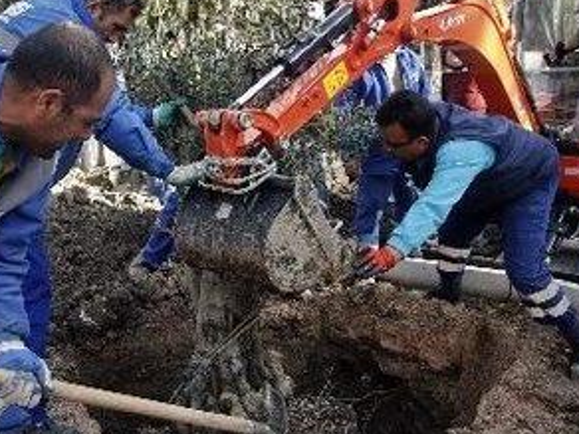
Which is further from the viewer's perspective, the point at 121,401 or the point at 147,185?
the point at 147,185

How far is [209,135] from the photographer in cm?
319

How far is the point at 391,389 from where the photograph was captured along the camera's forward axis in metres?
4.60

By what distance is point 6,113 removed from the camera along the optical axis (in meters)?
1.94

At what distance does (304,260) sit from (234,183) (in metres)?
0.43

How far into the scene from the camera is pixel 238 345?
3.37 m

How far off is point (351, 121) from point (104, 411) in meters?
3.36

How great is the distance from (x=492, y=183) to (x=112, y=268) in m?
2.99

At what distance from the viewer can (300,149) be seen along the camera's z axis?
620 centimetres

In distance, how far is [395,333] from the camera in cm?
457

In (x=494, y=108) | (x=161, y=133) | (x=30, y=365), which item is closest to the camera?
(x=30, y=365)

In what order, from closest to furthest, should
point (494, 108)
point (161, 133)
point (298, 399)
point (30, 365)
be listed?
point (30, 365), point (298, 399), point (494, 108), point (161, 133)

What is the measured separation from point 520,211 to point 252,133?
158 centimetres

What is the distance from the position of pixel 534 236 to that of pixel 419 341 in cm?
102

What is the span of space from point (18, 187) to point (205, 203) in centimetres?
102

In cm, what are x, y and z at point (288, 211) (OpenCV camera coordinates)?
(-1, -2, 291)

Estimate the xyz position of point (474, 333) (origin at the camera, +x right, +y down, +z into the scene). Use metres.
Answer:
(1.07, 0.68, 4.39)

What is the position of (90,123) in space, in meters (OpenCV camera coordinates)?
(-0.57, -0.26, 2.01)

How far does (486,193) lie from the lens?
3.93m

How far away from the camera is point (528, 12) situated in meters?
6.39

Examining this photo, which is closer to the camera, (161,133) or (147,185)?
(161,133)

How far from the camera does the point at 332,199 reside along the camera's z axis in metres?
7.52

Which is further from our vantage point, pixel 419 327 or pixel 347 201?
pixel 347 201
